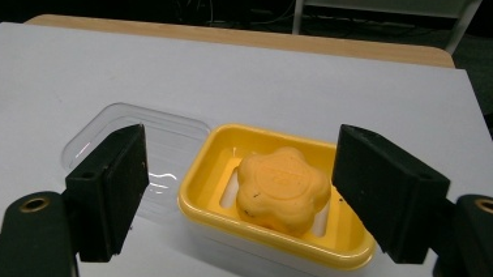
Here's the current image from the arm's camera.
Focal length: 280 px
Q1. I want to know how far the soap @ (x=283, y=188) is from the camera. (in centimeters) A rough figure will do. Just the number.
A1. 18

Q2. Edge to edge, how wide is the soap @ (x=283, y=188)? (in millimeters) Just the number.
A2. 63

